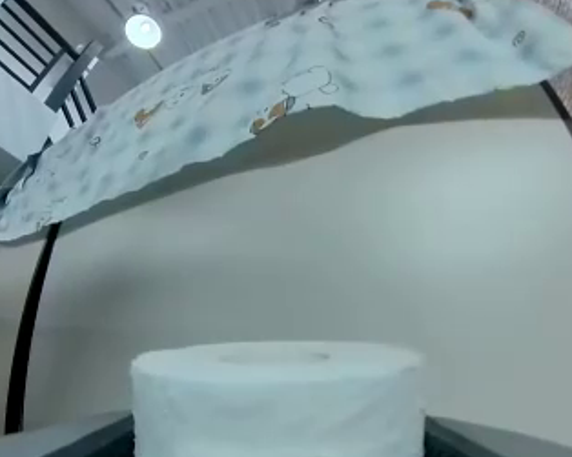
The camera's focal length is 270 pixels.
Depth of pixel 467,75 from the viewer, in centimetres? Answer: 25.8 cm
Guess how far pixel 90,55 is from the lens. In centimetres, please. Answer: 290.3 cm
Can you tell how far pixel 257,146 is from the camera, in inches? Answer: 13.4 in
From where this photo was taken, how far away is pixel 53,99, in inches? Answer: 96.8 in
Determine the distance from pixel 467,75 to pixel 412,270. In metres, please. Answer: 0.229 m
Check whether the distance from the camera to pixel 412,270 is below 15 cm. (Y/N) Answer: N
